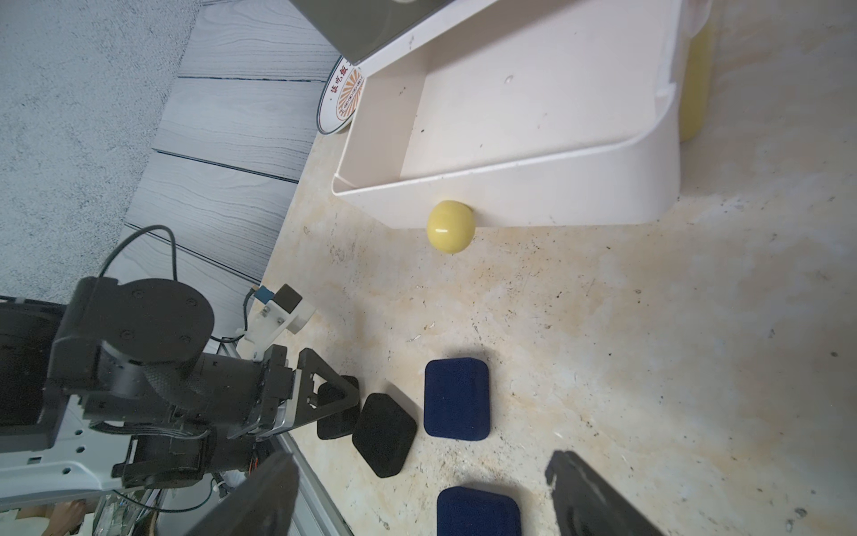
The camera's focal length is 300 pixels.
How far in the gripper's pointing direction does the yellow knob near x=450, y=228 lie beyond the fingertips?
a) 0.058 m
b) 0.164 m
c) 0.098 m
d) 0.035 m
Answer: c) 0.098 m
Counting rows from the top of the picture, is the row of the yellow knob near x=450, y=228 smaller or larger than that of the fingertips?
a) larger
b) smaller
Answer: b) smaller
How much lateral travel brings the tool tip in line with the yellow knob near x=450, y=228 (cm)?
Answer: Right 1.3 cm
